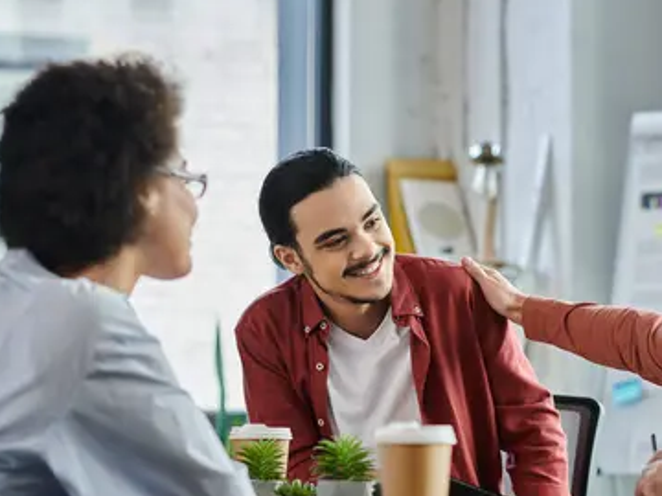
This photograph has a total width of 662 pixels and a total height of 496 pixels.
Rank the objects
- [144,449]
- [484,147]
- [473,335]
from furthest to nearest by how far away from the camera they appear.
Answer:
[484,147] > [473,335] > [144,449]

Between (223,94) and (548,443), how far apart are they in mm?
3526

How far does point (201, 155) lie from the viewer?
6.08 m

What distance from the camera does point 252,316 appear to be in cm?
293

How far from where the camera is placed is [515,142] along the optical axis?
588cm

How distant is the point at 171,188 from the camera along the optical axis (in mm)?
1992

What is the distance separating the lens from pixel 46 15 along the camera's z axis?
5.91 metres

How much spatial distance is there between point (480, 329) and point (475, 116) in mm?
3294

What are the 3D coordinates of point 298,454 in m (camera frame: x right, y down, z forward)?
(-0.05, 0.33, 2.79)

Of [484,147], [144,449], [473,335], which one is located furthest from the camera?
[484,147]

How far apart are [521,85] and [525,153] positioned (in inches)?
9.5

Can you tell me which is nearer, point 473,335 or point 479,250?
point 473,335

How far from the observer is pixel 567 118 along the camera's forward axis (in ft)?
18.3

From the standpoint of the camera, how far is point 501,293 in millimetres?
2855

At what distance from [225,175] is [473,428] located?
3.34 meters

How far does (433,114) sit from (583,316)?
3619 mm

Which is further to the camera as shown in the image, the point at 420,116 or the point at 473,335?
the point at 420,116

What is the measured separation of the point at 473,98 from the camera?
20.2ft

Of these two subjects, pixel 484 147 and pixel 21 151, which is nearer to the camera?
pixel 21 151

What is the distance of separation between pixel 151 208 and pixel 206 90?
4181mm

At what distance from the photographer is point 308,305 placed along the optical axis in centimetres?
289

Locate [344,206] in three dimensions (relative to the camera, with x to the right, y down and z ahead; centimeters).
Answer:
(2, -7, 281)

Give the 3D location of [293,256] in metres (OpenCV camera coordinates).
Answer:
(-0.06, 0.01, 2.88)
